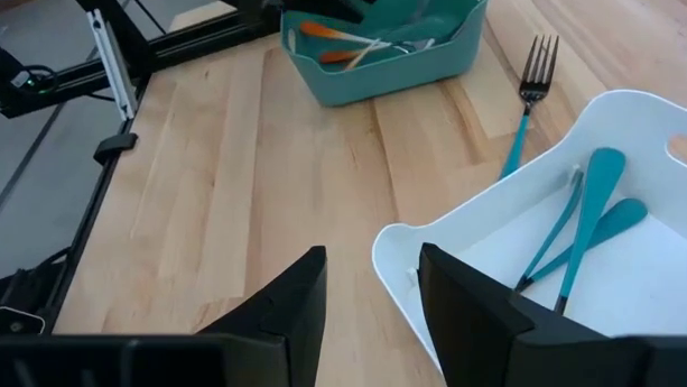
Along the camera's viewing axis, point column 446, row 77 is 38.7 centimeters out.
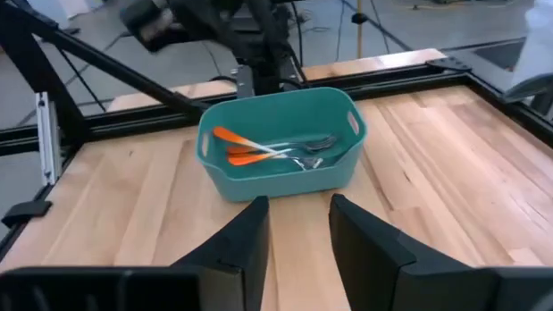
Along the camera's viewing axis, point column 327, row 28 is 329.7 centimeters out.
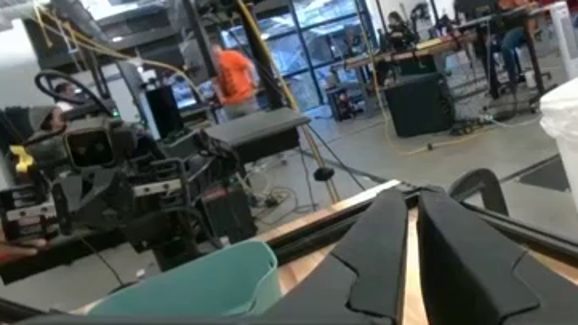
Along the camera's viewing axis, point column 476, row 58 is 490.7 centimeters out.
